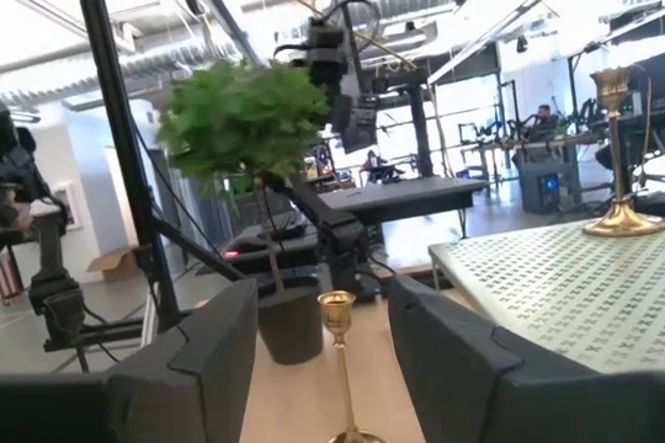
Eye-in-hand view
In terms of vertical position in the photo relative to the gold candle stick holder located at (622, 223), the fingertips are further down.
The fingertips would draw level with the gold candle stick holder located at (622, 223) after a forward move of 267mm.
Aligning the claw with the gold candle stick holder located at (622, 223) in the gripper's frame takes 317mm right and 81mm down.
